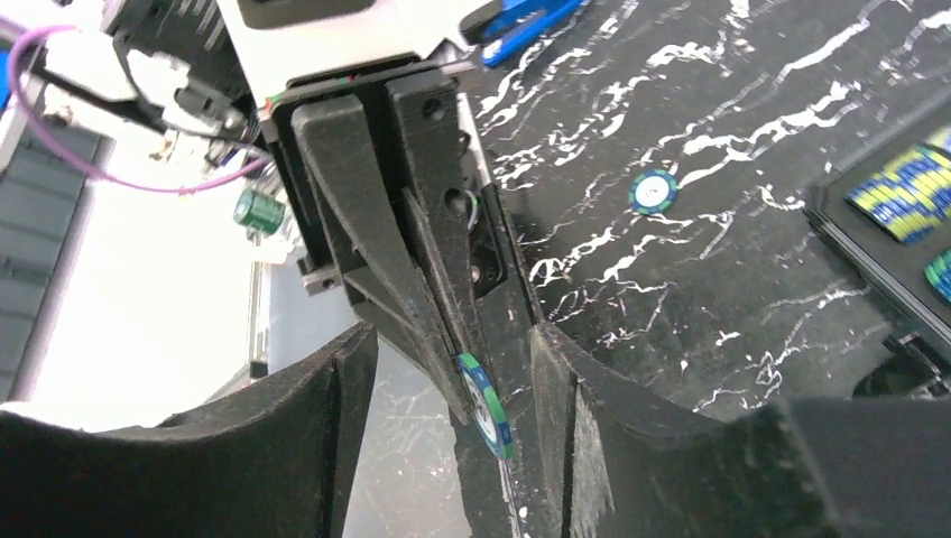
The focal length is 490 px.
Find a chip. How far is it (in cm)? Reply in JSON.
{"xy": [487, 404], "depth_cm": 15.7}
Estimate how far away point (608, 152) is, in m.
0.452
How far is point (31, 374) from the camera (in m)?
1.650
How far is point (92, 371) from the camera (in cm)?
162.5
